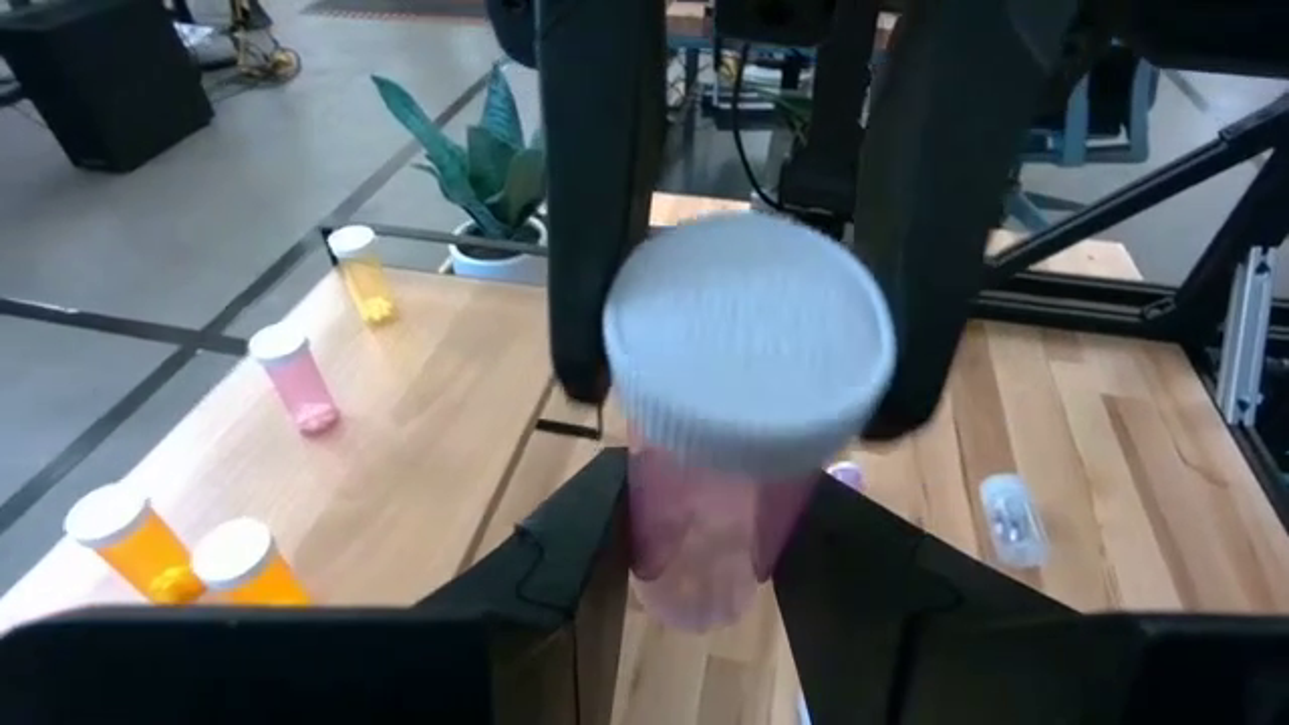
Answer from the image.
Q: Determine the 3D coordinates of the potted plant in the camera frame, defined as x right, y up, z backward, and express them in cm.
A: (-13.8, 16.9, -56.8)
